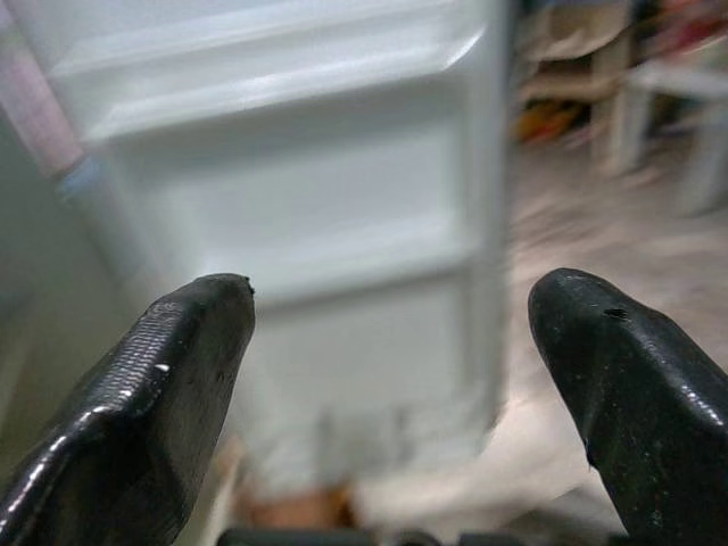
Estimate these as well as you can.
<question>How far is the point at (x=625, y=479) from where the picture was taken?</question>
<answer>Close to 72 millimetres.</answer>
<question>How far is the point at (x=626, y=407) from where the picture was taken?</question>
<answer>Close to 71 millimetres.</answer>
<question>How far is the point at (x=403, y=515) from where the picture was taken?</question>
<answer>Close to 860 millimetres.</answer>
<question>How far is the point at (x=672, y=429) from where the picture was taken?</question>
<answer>Close to 62 millimetres.</answer>
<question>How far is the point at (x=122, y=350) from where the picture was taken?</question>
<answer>Close to 66 millimetres.</answer>
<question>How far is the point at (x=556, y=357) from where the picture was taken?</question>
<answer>Close to 91 millimetres.</answer>
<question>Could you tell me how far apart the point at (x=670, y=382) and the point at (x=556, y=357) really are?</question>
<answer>Estimated: 28 millimetres.</answer>
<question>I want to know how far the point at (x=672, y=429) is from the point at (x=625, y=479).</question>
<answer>Looks like 15 millimetres.</answer>
